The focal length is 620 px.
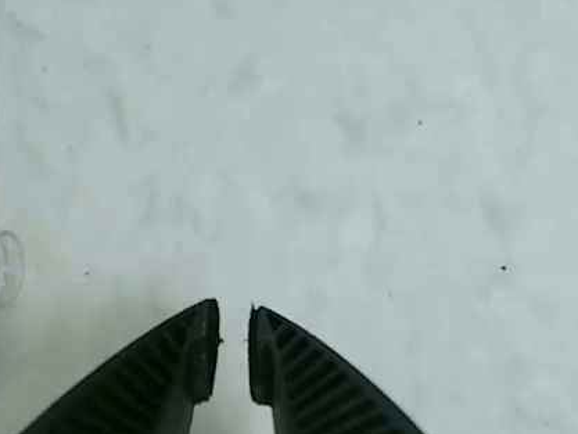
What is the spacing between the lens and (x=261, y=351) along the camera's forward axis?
0.402 feet

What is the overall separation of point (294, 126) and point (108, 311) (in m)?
0.07

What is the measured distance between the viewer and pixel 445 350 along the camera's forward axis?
15.2 centimetres

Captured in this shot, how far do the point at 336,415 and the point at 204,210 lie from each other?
7.9 centimetres

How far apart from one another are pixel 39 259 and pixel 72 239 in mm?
10

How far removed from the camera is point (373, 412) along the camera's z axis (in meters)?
0.10

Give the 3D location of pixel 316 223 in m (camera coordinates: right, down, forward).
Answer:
(0.007, 0.002, 0.163)

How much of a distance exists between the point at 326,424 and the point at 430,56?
4.55 inches

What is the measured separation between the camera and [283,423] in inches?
4.07

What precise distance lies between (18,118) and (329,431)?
12.9cm

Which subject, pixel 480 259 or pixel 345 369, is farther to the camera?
pixel 480 259

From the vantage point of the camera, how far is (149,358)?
115 mm

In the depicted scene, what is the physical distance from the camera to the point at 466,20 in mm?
181

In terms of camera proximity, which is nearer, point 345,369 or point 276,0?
point 345,369

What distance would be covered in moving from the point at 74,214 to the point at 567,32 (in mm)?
143

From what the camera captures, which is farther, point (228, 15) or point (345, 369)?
point (228, 15)

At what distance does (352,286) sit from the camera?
0.517 feet

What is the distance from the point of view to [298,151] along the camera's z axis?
17.0 centimetres

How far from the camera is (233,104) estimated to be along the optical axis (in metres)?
0.17

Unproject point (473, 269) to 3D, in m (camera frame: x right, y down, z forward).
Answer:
(0.046, 0.013, 0.159)

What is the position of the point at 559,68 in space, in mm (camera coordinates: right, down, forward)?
(73, -40, 176)
